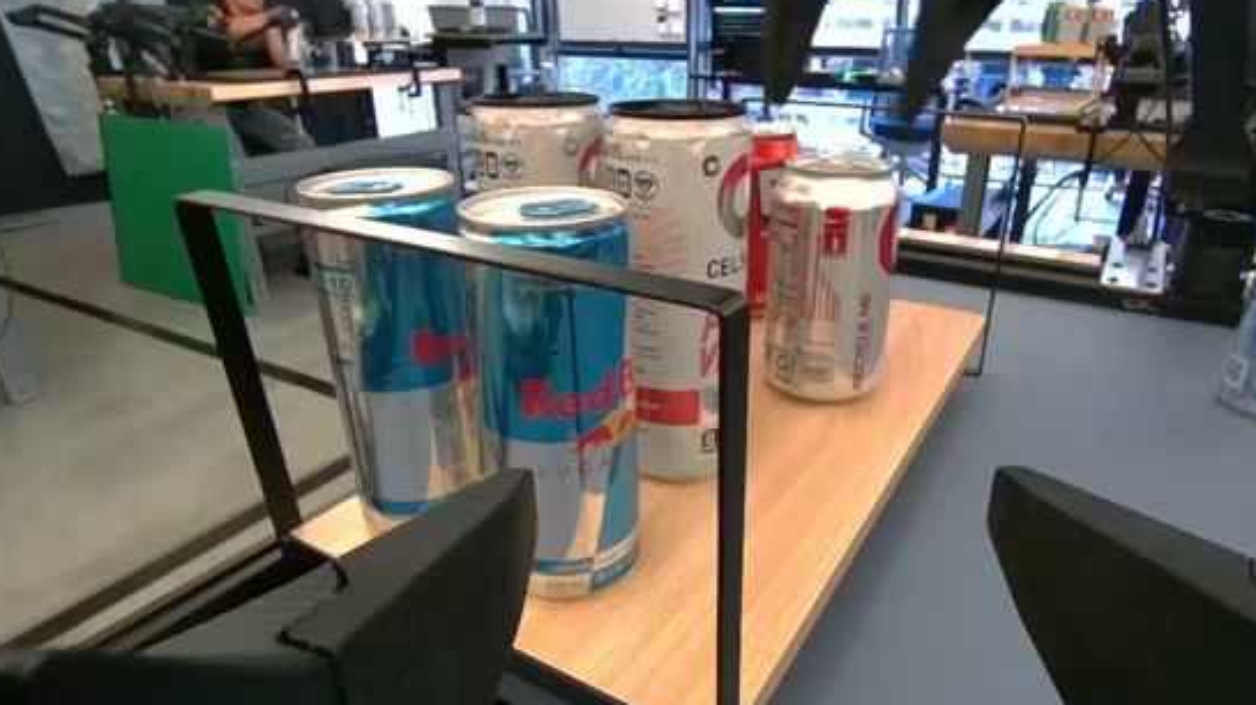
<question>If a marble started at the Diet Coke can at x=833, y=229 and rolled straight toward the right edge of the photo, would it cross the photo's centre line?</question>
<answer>no</answer>
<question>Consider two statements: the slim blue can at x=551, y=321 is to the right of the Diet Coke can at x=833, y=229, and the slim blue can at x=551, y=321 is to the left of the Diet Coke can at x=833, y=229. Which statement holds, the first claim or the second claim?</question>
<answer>the second claim</answer>
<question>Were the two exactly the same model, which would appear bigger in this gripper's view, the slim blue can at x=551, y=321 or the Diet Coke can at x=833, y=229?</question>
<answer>the slim blue can</answer>
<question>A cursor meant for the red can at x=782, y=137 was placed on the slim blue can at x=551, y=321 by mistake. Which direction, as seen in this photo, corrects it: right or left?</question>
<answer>right</answer>
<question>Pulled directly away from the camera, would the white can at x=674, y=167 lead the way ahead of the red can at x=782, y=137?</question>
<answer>no</answer>
